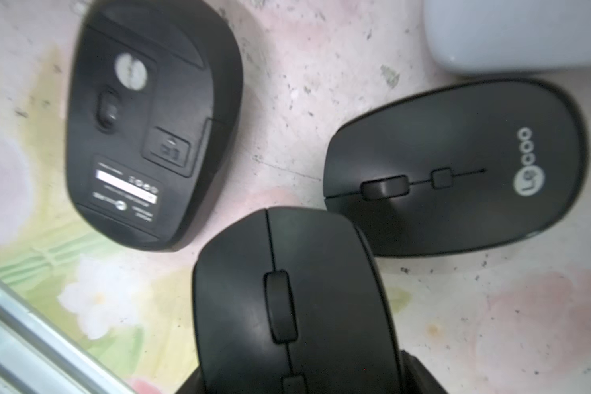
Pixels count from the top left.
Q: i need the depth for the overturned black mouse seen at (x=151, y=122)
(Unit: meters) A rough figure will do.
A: 0.10
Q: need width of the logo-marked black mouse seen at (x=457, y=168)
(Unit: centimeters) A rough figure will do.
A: 6
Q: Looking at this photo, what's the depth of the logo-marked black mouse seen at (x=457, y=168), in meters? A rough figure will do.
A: 0.09
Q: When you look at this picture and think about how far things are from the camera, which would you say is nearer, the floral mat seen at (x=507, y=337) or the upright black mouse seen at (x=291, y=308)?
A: upright black mouse
